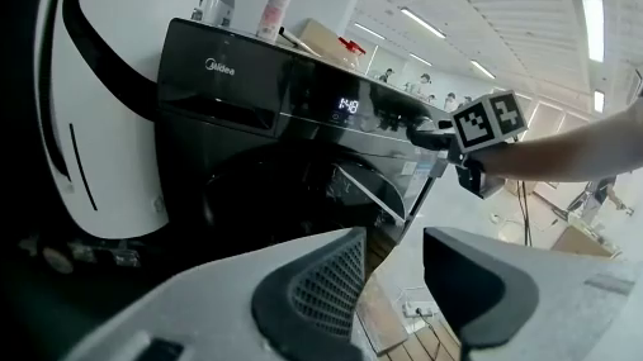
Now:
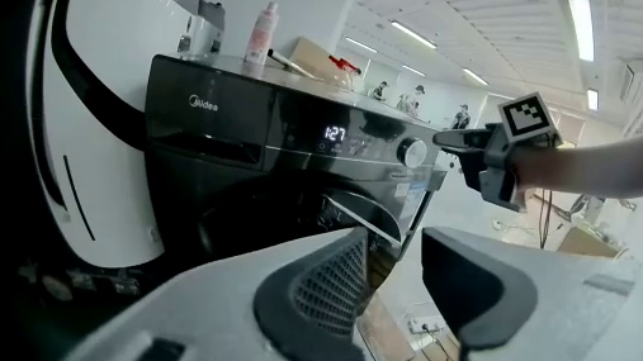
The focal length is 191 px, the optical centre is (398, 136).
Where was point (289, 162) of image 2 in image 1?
[298, 131]
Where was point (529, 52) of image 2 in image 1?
[538, 48]
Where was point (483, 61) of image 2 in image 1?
[492, 54]
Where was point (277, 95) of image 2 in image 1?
[292, 62]
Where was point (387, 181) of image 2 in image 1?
[394, 158]
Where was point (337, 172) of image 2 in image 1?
[346, 145]
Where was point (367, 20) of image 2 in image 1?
[376, 6]
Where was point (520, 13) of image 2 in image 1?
[532, 8]
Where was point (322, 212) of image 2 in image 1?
[332, 181]
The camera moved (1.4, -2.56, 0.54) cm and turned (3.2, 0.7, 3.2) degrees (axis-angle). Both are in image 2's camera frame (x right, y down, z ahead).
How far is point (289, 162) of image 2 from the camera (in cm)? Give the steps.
In image 1: (298, 131)
Lens distortion: too large to triangulate
Depth ≈ 28.0 cm
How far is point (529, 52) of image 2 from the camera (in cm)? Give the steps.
In image 1: (538, 48)
Lens distortion: too large to triangulate
Depth ≈ 300.7 cm
